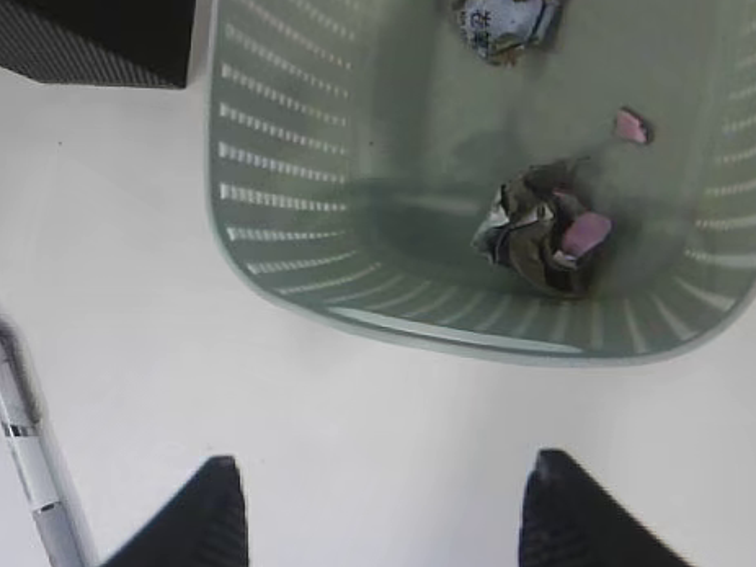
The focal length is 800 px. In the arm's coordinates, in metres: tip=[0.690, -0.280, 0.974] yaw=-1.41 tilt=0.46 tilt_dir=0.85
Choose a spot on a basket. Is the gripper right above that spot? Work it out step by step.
Basket: pixel (513, 330)
Spot straight below the gripper: (513, 341)
Error right in the picture ≈ 0.008 m
Error up in the picture ≈ 0.011 m
Picture right, in the arm's axes = (cos(yaw), sin(yaw)) = (cos(-1.41), sin(-1.41)) = (0.160, -0.987)
Picture up, in the arm's axes = (-sin(yaw), cos(yaw)) = (0.987, 0.160)
Move = error right × picture right + error up × picture up = 0.008 × (0.160, -0.987) + 0.011 × (0.987, 0.160) = (0.012, -0.006) m
Goal = tip + move = (0.690, -0.280) + (0.012, -0.006) = (0.702, -0.286) m
Distance to move = √(0.012² + (-0.006)²) = 0.013 m
Lined up (within 0.02 m)? 0.013 < 0.02, so yes
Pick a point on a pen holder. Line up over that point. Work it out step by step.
Pen holder: pixel (40, 2)
Spot straight below the gripper: (513, 341)
Error right in the picture ≈ -0.133 m
Error up in the picture ≈ 0.108 m
Picture right, in the arm's axes = (cos(yaw), sin(yaw)) = (cos(-1.41), sin(-1.41)) = (0.160, -0.987)
Picture up, in the arm's axes = (-sin(yaw), cos(yaw)) = (0.987, 0.160)
Move = error right × picture right + error up × picture up = -0.133 × (0.160, -0.987) + 0.108 × (0.987, 0.160) = (0.085, 0.149) m
Goal = tip + move = (0.690, -0.280) + (0.085, 0.149) = (0.775, -0.131) m
Distance to move = √(0.085² + 0.149²) = 0.172 m
Lined up before moving (within 0.02 m)? 0.172 ≥ 0.02, so no
